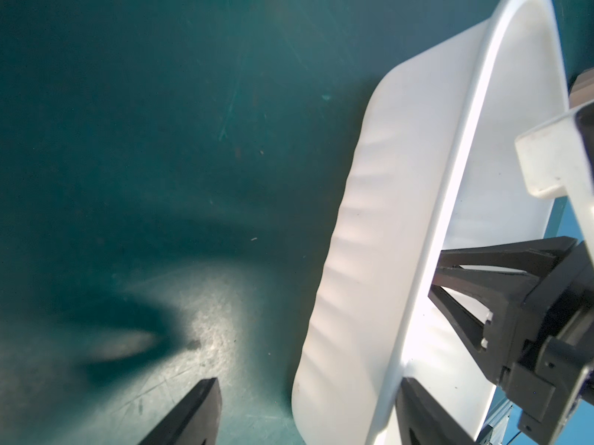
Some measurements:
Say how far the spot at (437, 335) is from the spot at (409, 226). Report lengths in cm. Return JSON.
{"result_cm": 15.7}
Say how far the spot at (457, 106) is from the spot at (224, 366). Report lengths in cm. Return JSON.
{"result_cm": 13.9}
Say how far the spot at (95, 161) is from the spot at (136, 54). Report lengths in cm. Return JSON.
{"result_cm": 3.4}
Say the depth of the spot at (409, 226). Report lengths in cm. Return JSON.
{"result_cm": 8.7}
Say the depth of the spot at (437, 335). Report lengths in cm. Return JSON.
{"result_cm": 19.5}
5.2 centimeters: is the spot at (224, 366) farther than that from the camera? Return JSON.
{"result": true}
